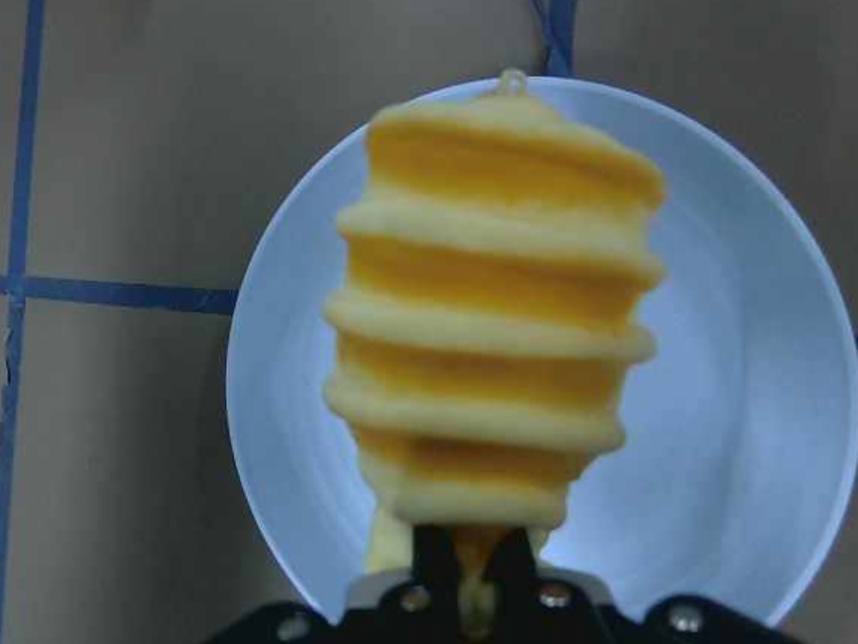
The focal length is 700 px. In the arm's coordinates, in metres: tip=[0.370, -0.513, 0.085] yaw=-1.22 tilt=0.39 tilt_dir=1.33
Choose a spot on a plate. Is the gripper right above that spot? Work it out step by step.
Plate: at (720, 500)
Where the gripper would land: (529, 477)
Error right in the image ~ 0.061 m
Error up in the image ~ -0.005 m
Image right, in the arm's axes = (cos(yaw), sin(yaw)) = (cos(-1.22), sin(-1.22)) = (0.344, -0.939)
Image up, in the arm's axes = (-sin(yaw), cos(yaw)) = (0.939, 0.344)
Move = error right * image right + error up * image up = 0.061 * (0.344, -0.939) + (-0.005) * (0.939, 0.344) = (0.016, -0.059) m
Goal = tip + move = (0.370, -0.513) + (0.016, -0.059) = (0.386, -0.572) m
Length of the move = sqrt(0.016**2 + (-0.059)**2) = 0.061 m
Lined up (within 0.02 m)? 0.061 >= 0.02, so no
